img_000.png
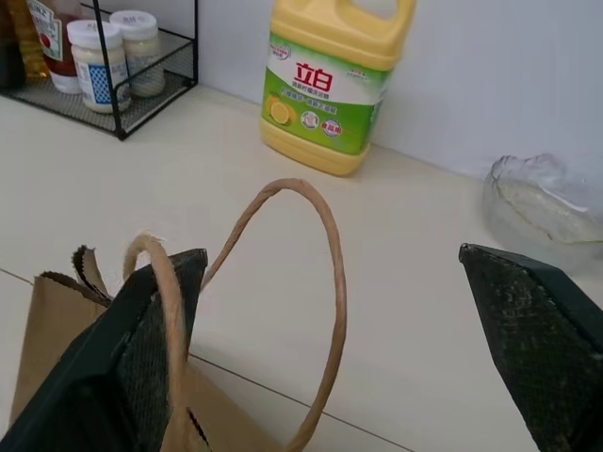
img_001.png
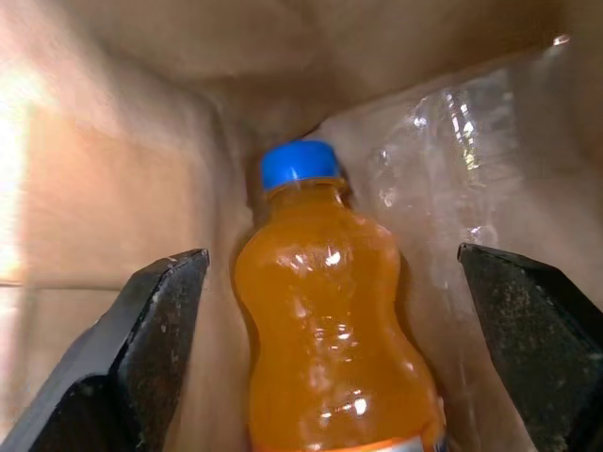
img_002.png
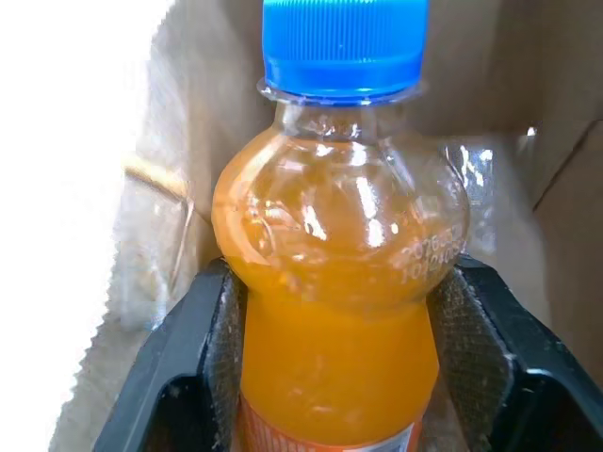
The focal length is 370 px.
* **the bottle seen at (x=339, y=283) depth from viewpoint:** 0.07 metres
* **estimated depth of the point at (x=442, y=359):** 0.09 metres
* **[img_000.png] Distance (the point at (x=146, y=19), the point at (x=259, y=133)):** 0.21 metres
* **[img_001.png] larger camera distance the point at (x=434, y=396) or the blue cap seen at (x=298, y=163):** the blue cap seen at (x=298, y=163)
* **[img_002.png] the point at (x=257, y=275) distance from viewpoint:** 0.08 metres
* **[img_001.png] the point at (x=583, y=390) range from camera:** 0.06 metres
